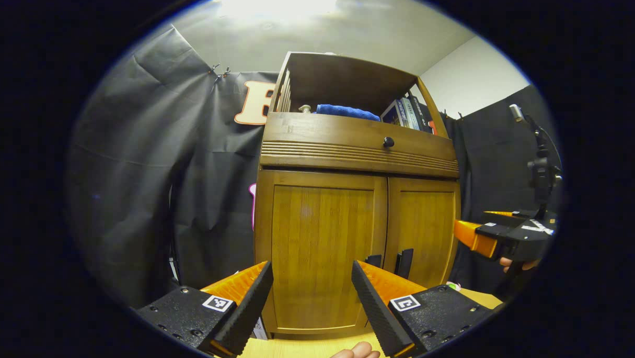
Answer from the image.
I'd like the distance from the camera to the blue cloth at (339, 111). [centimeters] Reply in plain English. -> It's roughly 39.6 centimetres from the lens.
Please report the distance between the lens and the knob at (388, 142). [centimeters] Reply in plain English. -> The camera is 34.0 centimetres from the knob at (388, 142).
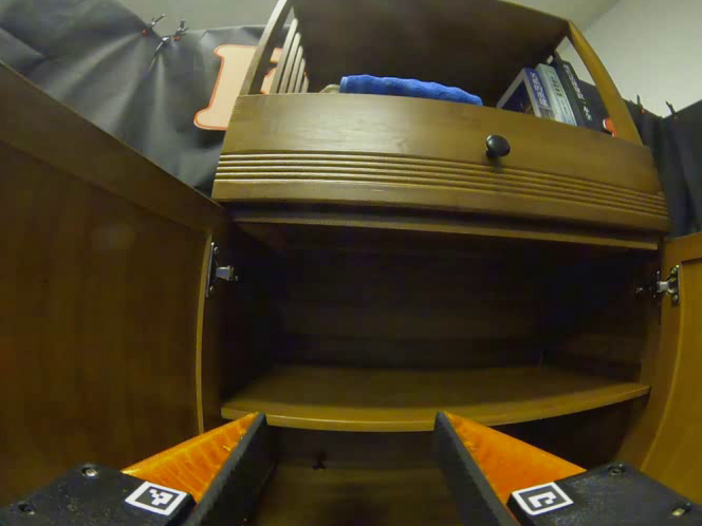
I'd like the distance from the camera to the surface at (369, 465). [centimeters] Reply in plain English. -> It's roughly 60.0 centimetres from the lens.
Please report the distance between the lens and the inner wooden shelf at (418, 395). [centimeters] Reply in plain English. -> The camera is 38.9 centimetres from the inner wooden shelf at (418, 395).
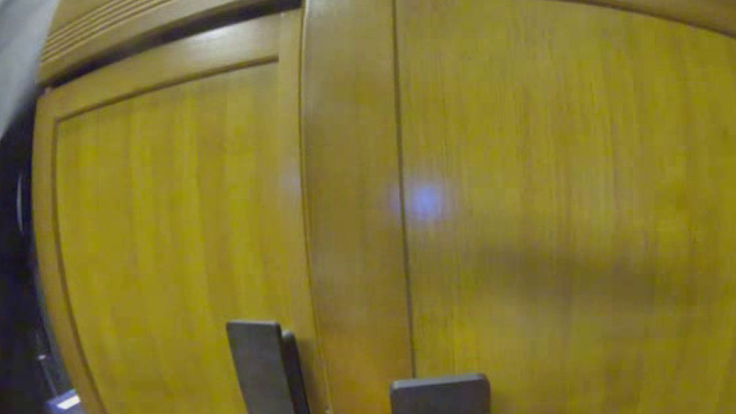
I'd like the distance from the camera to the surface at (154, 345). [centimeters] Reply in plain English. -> It's roughly 24.3 centimetres from the lens.
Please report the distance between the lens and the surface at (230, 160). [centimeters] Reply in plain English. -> The camera is 21.9 centimetres from the surface at (230, 160).
